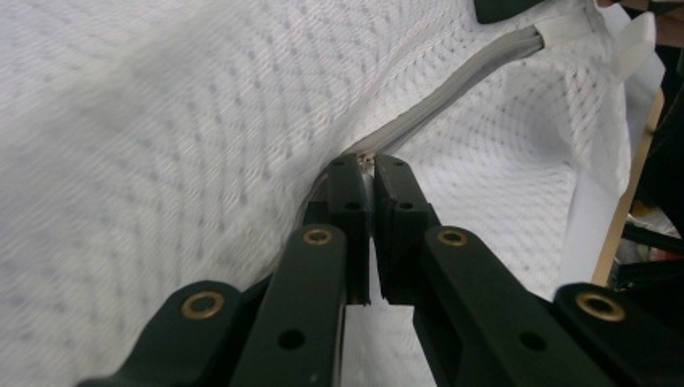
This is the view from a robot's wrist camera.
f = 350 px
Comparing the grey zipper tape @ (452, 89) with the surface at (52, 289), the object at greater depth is the grey zipper tape @ (452, 89).
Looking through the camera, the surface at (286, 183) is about 10.1 cm away.
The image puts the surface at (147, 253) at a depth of 8.7 cm.
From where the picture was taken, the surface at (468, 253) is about 6.9 cm away.
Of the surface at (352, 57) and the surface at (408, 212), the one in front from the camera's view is the surface at (408, 212).
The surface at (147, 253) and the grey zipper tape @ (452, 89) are 12.8 cm apart.
